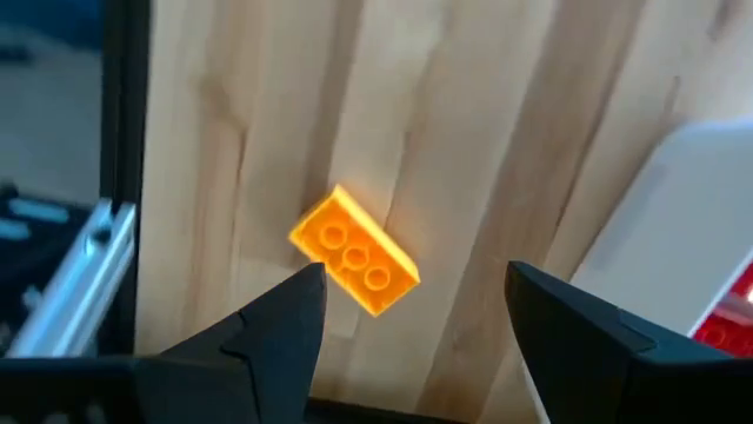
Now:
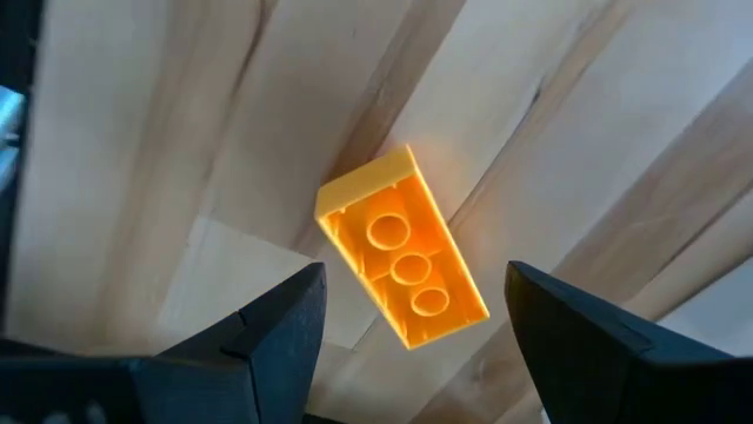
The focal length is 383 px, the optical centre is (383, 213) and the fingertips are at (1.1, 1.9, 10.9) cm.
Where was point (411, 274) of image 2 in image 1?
[357, 261]
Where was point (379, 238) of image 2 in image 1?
[328, 239]
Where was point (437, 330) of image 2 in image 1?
[389, 298]
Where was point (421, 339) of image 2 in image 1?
[381, 307]
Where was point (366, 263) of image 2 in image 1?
[330, 260]
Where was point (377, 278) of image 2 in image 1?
[340, 269]
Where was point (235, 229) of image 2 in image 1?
[255, 260]
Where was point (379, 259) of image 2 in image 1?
[336, 256]
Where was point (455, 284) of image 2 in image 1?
[388, 262]
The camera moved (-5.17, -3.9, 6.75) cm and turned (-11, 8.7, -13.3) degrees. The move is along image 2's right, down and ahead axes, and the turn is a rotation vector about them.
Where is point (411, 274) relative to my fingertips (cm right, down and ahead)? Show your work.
Match in image 1: (357, 261)
Lens distortion: small
Corrected for the turn = (357, 261) rotated by (11, -8.7, 13.3) degrees = (296, 174)
Disparity in x = 296 - 411 = -115 px
Pixels from centre = 296 - 383 = -87 px
Depth = (focal length × move right - pixels from centre × move ahead) / disparity = (383 × (-5.17) - (-87) × 6.75) / (-115) = (-1980.11 - (-587.25)) / (-115) = -1392.86 / (-115) = 12.1 cm
Right of the camera = (x - centre x) × depth / focal length = (411 - 383) × 12.1 / 383 = 0.9 cm
Down from the camera = (y - centre y) × depth / focal length = (274 - 213) × 12.1 / 383 = 1.9 cm
Offset = (right, down, depth) - fingertips = (0.9, 1.9, 12.1) - (1.1, 1.9, 10.9) = (-0.2, 0.0, 1.2) cm
Between the fingers? maybe
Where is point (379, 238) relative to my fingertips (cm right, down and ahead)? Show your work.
Match in image 1: (328, 239)
Lens distortion: small
Corrected for the turn = (328, 239) rotated by (11, -8.7, 13.3) degrees = (270, 144)
Disparity in x = 270 - 379 = -109 px
Pixels from centre = 270 - 383 = -113 px
Depth = (focal length × move right - pixels from centre × move ahead) / disparity = (383 × (-5.17) - (-113) × 6.75) / (-109) = (-1980.11 - (-762.75)) / (-109) = -1217.36 / (-109) = 11.2 cm
Right of the camera = (x - centre x) × depth / focal length = (379 - 383) × 11.2 / 383 = -0.1 cm
Down from the camera = (y - centre y) × depth / focal length = (238 - 213) × 11.2 / 383 = 0.7 cm
Offset = (right, down, depth) - fingertips = (-0.1, 0.7, 11.2) - (1.1, 1.9, 10.9) = (-1.2, -1.2, 0.3) cm
Between the fingers? maybe
